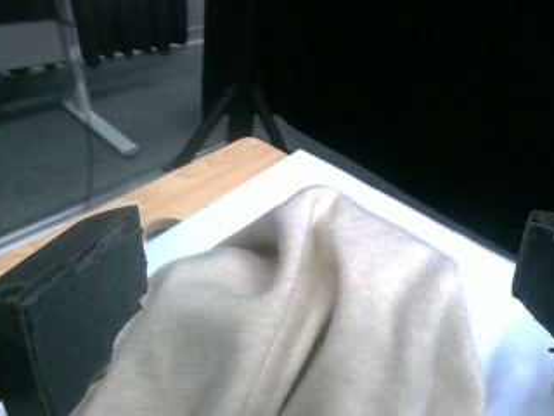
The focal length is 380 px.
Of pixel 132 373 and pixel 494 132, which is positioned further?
pixel 494 132

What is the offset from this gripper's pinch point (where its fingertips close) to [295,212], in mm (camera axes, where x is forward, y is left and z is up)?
(100, 4, 5)

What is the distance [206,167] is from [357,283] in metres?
0.40

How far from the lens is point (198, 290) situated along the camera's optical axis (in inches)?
7.14

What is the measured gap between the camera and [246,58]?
1.37m

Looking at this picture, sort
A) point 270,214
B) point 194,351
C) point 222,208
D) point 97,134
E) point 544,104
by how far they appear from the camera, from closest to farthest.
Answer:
1. point 194,351
2. point 270,214
3. point 222,208
4. point 544,104
5. point 97,134

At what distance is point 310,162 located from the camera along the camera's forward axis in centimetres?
55.8

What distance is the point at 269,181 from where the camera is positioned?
507 mm

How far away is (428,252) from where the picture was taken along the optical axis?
7.56 inches

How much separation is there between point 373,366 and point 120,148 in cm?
154.6

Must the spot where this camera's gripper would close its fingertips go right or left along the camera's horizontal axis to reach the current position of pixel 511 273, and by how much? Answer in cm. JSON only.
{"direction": "right", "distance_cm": 27.1}

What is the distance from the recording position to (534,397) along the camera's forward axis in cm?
32.7

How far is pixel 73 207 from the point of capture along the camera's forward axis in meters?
1.28

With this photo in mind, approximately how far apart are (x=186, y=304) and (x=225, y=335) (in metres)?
0.03

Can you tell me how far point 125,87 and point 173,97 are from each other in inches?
10.08

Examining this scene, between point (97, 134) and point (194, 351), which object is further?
point (97, 134)

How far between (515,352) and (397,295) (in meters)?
0.28

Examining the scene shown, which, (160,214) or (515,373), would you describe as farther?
(160,214)

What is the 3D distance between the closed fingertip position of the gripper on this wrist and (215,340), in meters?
0.08

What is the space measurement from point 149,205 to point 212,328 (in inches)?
12.90

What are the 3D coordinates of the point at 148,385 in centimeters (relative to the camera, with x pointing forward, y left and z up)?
(16.8, 5.7, -7.8)

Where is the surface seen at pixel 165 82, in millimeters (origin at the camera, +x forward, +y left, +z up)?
(2066, 605, 682)

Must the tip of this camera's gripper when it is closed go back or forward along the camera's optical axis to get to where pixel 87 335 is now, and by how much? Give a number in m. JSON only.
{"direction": "back", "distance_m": 0.044}

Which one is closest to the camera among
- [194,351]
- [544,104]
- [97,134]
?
[194,351]

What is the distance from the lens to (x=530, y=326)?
0.39m

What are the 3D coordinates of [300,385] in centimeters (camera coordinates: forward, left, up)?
(16.8, -1.1, -8.0)

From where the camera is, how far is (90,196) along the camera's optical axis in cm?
133.4
